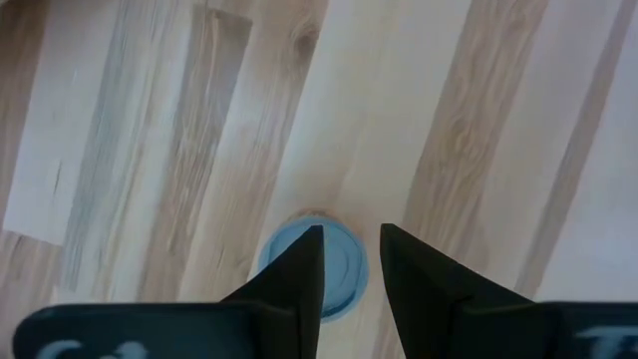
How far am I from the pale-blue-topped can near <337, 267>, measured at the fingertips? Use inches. 4 inches
